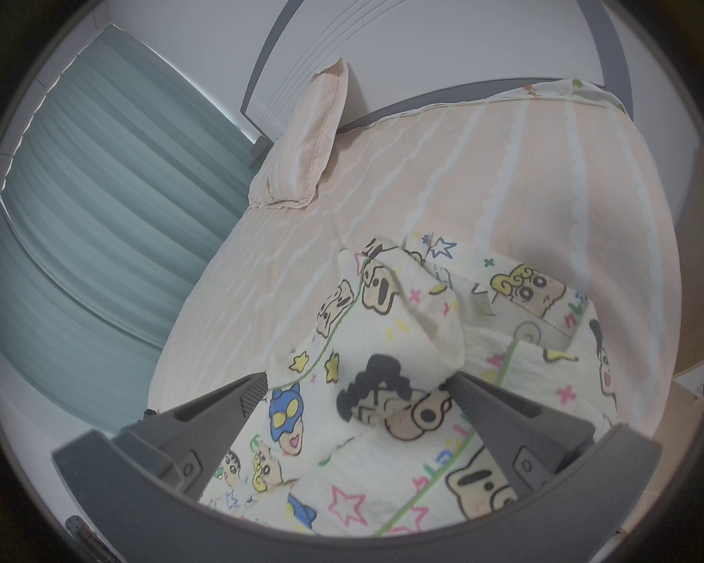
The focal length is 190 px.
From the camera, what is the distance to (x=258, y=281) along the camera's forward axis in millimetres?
326

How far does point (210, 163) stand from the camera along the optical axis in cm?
103.1

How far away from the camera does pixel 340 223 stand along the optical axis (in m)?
0.259

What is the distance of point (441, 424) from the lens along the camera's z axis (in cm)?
7.6

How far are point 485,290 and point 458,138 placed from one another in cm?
24.7

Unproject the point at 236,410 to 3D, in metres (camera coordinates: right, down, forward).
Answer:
(-0.047, 0.052, 0.061)

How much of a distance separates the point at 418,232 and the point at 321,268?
118mm

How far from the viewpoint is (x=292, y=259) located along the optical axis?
0.285 meters

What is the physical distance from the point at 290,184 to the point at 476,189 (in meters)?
0.391

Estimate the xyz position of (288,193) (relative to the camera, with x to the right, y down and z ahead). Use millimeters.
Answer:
(-153, -214, 423)

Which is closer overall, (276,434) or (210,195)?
(276,434)

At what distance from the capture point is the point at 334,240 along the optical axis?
0.243 m

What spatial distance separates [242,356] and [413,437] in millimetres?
249

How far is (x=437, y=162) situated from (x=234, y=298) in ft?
1.451

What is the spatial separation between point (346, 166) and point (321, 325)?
362 mm

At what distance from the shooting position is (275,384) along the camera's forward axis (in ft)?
0.461

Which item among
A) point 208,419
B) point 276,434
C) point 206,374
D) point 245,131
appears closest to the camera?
point 208,419

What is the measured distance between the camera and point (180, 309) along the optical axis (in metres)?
1.159

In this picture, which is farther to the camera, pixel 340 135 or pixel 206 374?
pixel 340 135

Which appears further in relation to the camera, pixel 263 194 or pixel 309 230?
pixel 263 194

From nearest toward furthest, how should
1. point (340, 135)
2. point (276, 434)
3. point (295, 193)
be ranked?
point (276, 434) < point (295, 193) < point (340, 135)

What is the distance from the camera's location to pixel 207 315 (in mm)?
460

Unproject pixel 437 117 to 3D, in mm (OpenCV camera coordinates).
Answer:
(169, -322, 277)
